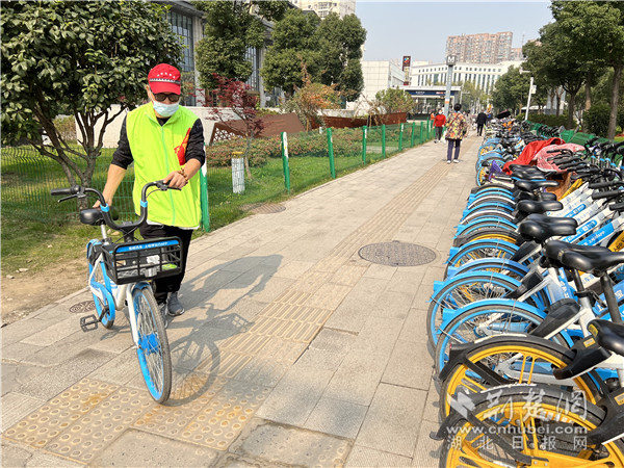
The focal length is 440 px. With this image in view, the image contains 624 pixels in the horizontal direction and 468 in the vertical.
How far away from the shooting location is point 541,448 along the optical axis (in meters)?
1.89

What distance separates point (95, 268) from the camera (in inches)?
137

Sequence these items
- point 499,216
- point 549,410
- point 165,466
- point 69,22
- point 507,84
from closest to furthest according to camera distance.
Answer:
point 549,410
point 165,466
point 499,216
point 69,22
point 507,84

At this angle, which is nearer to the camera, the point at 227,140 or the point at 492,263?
the point at 492,263

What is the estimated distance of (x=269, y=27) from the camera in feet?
149

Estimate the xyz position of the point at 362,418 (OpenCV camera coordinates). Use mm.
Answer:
(310, 1135, 2734)

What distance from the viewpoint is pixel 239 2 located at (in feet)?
89.0

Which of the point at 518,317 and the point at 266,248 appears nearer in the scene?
the point at 518,317

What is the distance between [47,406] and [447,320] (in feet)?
8.59

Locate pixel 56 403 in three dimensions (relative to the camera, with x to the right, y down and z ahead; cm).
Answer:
(-166, 110, 289)

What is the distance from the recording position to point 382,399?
291 cm

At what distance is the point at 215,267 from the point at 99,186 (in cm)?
416

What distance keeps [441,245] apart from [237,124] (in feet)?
28.9

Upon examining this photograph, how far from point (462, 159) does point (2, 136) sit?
13679 mm

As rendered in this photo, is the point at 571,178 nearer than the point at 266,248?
Yes

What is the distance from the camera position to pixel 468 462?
6.45ft

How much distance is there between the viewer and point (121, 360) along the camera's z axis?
132 inches

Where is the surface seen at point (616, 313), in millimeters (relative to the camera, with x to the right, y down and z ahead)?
(1302, 341, 1904)

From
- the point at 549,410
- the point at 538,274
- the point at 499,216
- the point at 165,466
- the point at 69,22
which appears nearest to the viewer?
the point at 549,410

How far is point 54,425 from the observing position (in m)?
2.68

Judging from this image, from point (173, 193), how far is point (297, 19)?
1335 inches

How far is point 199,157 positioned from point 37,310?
2348 mm

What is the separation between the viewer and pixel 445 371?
7.04ft
